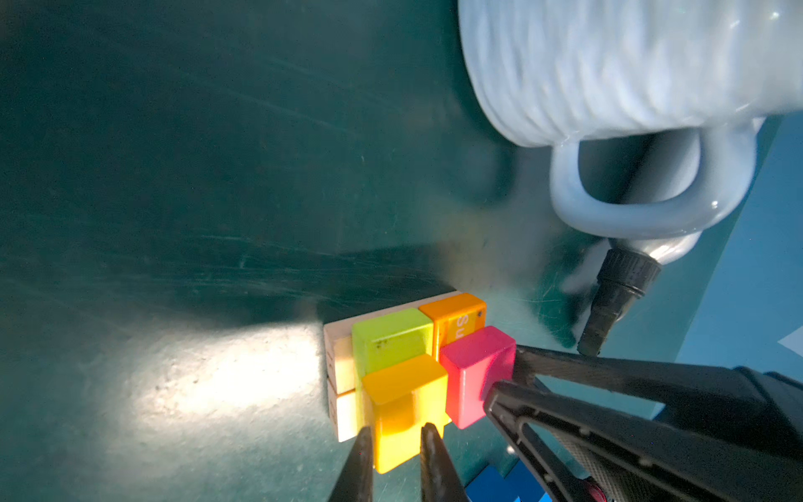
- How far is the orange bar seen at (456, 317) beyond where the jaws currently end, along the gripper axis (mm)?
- 39mm.
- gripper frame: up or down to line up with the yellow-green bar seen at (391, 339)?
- Up.
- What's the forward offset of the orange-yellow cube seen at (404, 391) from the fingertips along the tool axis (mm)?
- 9mm.
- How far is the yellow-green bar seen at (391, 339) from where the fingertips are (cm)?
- 3.1cm.
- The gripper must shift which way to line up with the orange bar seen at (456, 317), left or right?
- Right.
